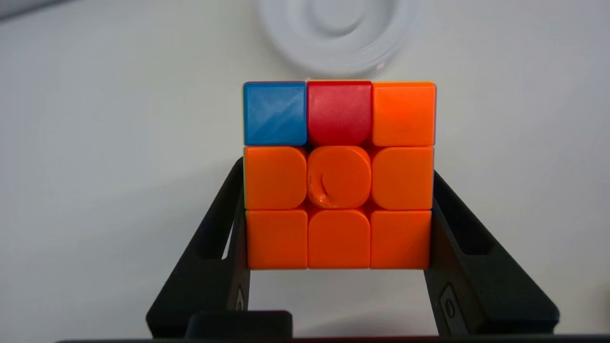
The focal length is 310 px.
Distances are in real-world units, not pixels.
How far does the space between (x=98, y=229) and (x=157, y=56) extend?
144 mm

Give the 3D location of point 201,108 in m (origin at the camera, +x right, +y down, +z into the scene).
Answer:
(-0.085, -0.053, 0.240)

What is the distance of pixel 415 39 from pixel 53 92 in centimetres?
28.9

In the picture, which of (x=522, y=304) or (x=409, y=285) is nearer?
(x=522, y=304)

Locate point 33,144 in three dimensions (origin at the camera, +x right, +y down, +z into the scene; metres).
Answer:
(-0.221, -0.025, 0.244)

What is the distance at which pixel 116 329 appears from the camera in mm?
240

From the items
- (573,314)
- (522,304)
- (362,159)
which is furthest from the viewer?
(573,314)

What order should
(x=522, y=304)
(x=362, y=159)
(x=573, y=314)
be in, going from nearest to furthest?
(x=522, y=304) → (x=362, y=159) → (x=573, y=314)

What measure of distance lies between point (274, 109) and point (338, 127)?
0.067 feet

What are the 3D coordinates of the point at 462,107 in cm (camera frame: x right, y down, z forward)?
(11.7, -5.2, 23.3)

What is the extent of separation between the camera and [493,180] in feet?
0.760

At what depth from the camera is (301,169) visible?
95 millimetres

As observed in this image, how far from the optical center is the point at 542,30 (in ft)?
0.760

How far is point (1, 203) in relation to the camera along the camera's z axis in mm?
244

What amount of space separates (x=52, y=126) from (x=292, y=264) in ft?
0.843

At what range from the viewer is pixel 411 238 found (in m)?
0.098

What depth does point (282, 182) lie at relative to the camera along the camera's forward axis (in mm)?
96

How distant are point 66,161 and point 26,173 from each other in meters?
0.033

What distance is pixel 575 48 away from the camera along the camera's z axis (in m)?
0.231

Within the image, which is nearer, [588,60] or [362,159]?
[362,159]

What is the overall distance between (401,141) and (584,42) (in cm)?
24.3

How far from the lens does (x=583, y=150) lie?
0.754ft
